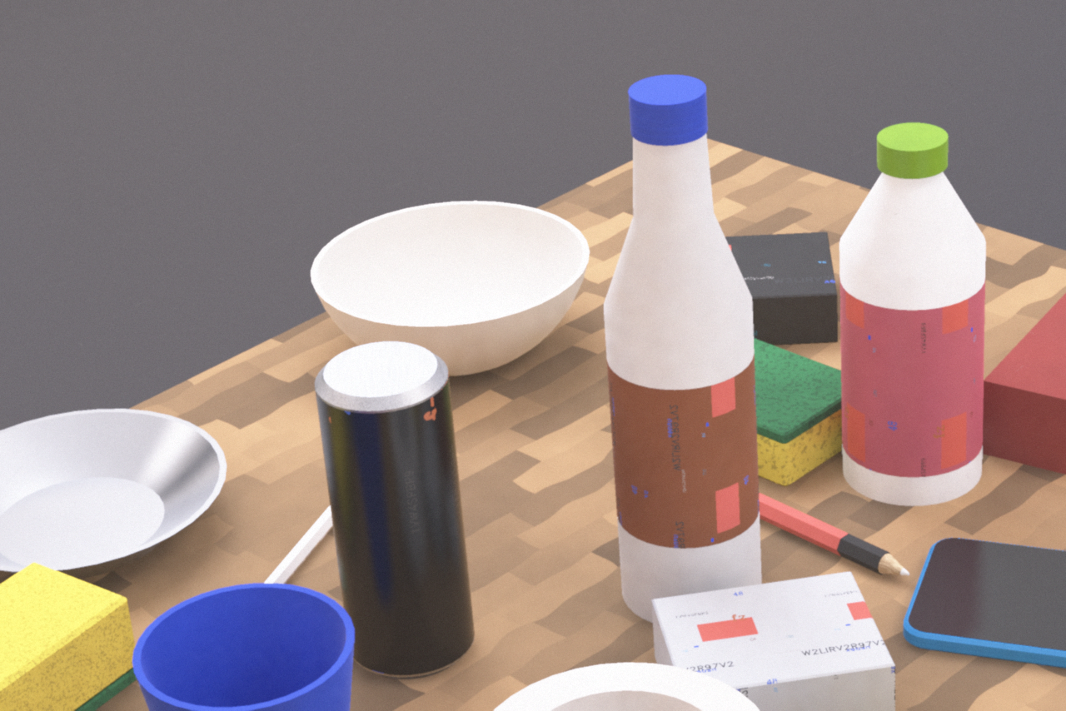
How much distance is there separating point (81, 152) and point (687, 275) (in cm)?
224.4

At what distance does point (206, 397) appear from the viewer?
49.16 inches

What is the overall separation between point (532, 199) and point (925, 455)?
5.972ft

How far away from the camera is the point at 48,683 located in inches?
39.07

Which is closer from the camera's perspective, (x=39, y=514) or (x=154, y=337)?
(x=39, y=514)

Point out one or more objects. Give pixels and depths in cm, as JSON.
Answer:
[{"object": "box", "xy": [782, 643], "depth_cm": 97.7}, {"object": "bottle", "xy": [912, 329], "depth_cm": 107.0}]

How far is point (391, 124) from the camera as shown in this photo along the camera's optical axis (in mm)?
3125

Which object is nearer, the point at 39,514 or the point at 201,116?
the point at 39,514

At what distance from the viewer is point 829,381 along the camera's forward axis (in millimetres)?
1158

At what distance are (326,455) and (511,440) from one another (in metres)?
0.215

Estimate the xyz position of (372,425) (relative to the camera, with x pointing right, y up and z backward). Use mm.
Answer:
(-62, -27, -962)

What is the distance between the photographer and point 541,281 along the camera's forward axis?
1.292 metres

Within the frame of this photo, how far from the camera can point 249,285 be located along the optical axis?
2.753 meters

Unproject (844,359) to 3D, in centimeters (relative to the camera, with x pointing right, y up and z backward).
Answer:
(13.8, -0.2, -110.6)

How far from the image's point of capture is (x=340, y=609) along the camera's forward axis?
0.935 m

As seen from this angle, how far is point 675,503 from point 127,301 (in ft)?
5.911

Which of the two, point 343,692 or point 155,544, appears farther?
point 155,544

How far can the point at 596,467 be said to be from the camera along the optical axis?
3.812ft
